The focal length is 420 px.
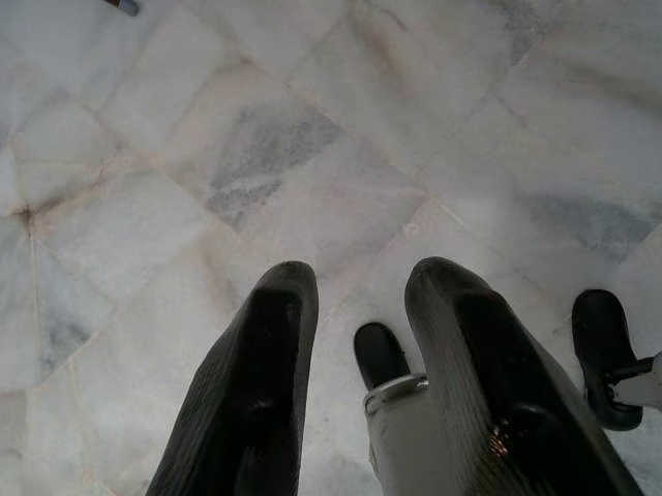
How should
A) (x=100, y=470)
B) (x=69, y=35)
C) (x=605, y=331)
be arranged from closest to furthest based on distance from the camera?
(x=605, y=331) → (x=100, y=470) → (x=69, y=35)

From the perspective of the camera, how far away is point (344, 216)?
0.687 metres

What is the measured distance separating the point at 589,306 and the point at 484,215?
0.201 meters

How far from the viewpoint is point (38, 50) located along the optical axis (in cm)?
82.9

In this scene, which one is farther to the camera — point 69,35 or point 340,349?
point 69,35

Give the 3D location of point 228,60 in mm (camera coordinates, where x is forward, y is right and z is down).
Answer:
(742, -191, -334)

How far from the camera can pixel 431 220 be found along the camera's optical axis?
0.670 metres

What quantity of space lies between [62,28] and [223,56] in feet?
1.199

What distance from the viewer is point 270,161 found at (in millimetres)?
712

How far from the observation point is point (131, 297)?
72.5 cm

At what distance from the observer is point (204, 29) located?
2.481ft

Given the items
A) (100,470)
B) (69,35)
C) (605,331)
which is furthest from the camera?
(69,35)

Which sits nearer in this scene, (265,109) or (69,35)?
(265,109)

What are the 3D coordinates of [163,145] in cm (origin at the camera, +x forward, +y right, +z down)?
(74.3, -30.5, -18.4)

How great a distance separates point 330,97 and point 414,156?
0.175 m

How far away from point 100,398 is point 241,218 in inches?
15.45

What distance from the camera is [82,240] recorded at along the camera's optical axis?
749 millimetres

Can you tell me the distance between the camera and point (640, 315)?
0.629 metres

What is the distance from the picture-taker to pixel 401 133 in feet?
2.263

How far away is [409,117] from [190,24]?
437mm

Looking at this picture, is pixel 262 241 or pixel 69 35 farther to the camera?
pixel 69 35

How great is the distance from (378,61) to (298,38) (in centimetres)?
14.7

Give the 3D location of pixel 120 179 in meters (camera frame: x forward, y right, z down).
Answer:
(0.750, -0.385, -0.125)
